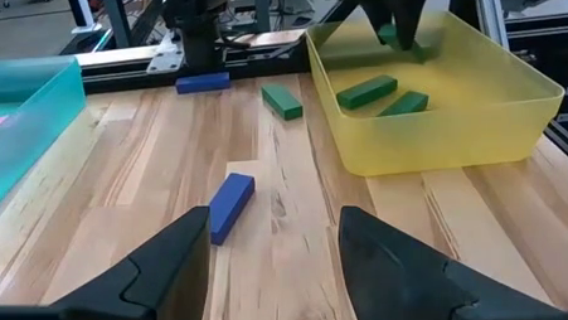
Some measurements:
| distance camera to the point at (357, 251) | 3.8 in |
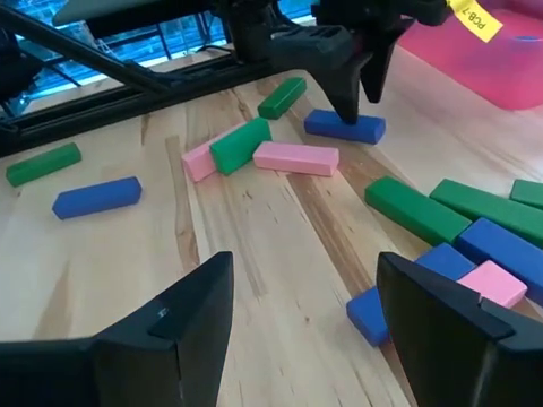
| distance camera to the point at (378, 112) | 14.9 in |
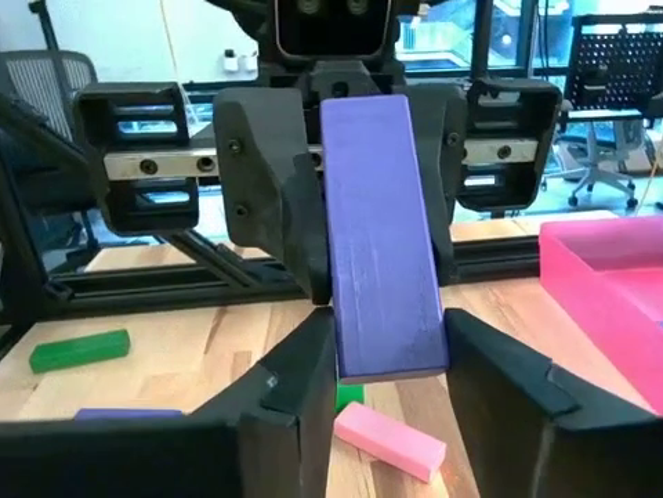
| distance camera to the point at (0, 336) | 17.9 in |
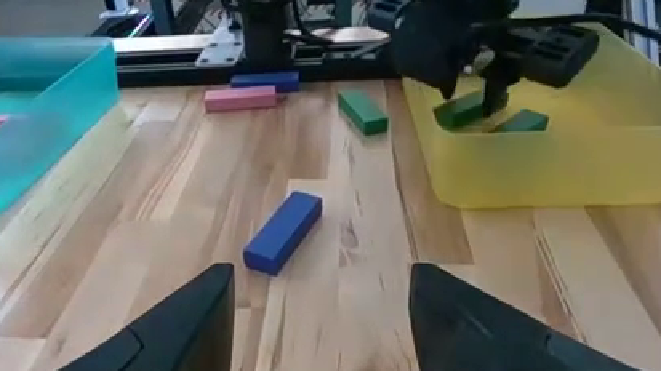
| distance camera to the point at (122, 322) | 12.1 in |
